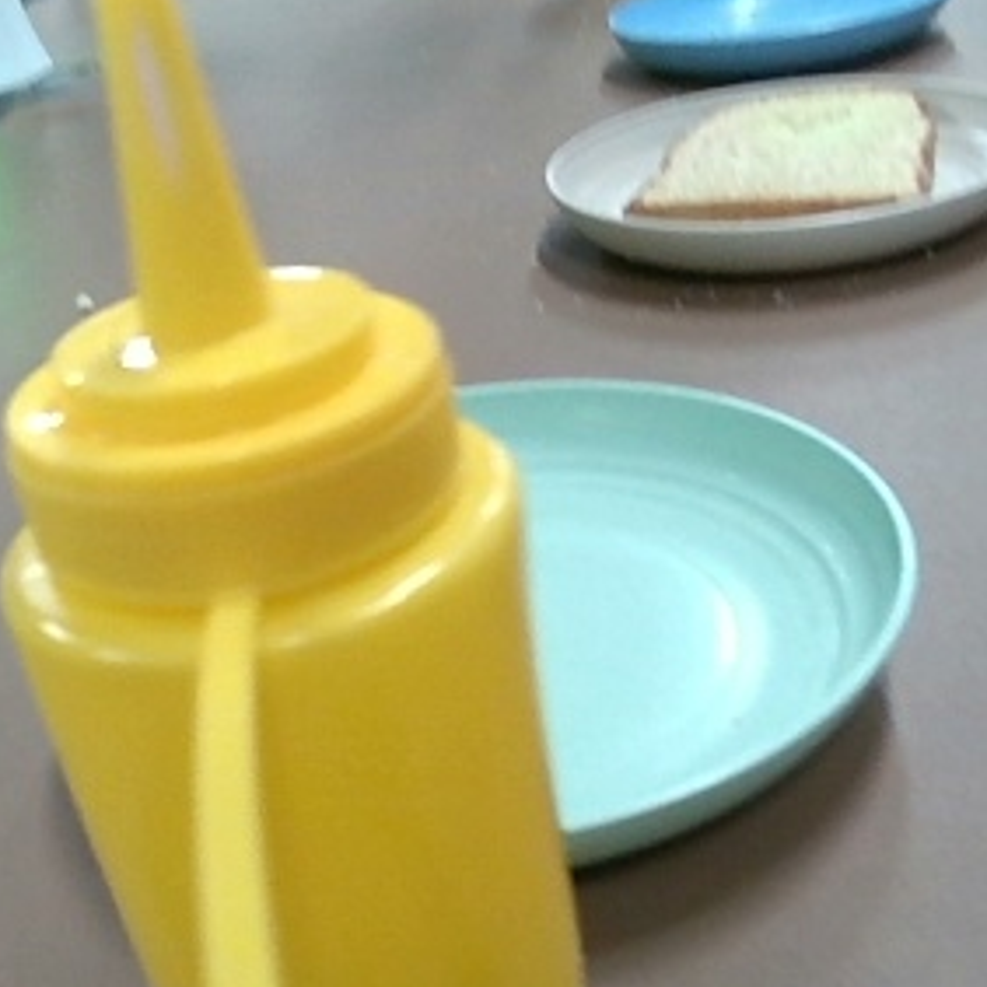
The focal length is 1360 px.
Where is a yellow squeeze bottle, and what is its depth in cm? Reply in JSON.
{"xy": [260, 575], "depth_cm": 10.1}
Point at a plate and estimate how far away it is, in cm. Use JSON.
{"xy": [722, 554], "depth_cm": 34.4}
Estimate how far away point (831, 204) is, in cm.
50.6
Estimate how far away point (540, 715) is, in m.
0.13
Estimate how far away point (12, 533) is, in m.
0.43
